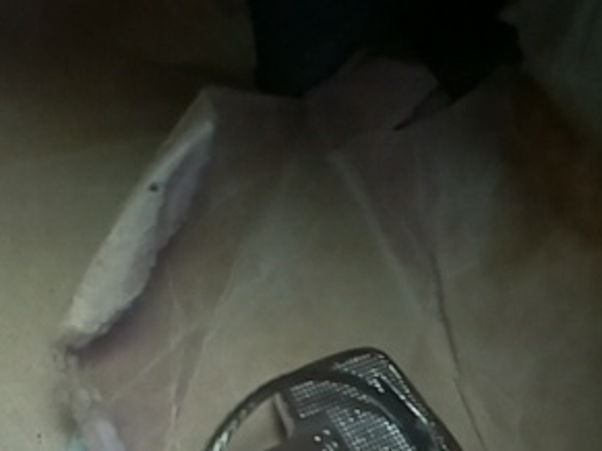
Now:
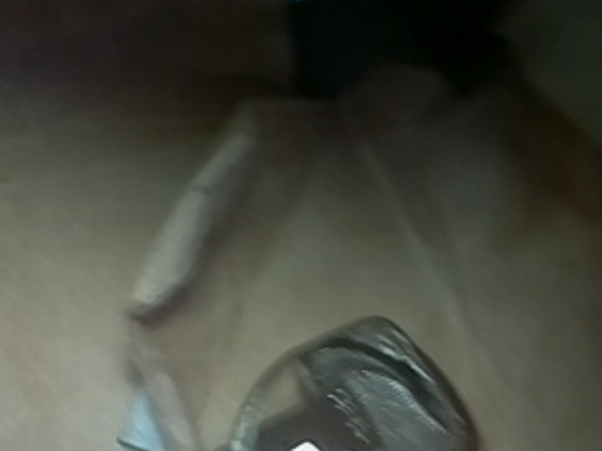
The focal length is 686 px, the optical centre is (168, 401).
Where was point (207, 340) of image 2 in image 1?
[158, 378]
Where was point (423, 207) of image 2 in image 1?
[405, 226]
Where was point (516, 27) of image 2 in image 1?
[530, 12]
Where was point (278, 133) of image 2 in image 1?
[240, 134]
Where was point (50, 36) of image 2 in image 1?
out of view
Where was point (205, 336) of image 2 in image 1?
[156, 373]
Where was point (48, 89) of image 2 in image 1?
out of view
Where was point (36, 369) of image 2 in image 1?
out of view
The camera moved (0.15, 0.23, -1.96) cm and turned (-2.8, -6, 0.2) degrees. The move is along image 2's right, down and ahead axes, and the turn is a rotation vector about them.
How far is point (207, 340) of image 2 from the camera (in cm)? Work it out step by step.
In image 1: (158, 378)
Lens distortion: small
Corrected for the turn = (158, 378) rotated by (2.8, 6, -0.2) degrees = (230, 344)
Parallax in x = 230 - 207 = 23 px
Pixels from centre = 230 - 168 = 62 px
Depth = (focal length × move right - pixels from centre × move ahead) / parallax = (686 × 0.15 - 62 × (-1.96)) / 23 = (102.9 - (-121.52)) / 23 = 224.42 / 23 = 9.8 cm
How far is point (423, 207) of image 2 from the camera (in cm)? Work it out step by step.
In image 1: (405, 226)
Lens distortion: small
Corrected for the turn = (405, 226) rotated by (2.8, 6, -0.2) degrees = (492, 180)
Parallax in x = 492 - 423 = 69 px
Pixels from centre = 492 - 168 = 324 px
Depth = (focal length × move right - pixels from centre × move ahead) / parallax = (686 × 0.15 - 324 × (-1.96)) / 69 = (102.9 - (-635.04)) / 69 = 737.94 / 69 = 10.7 cm
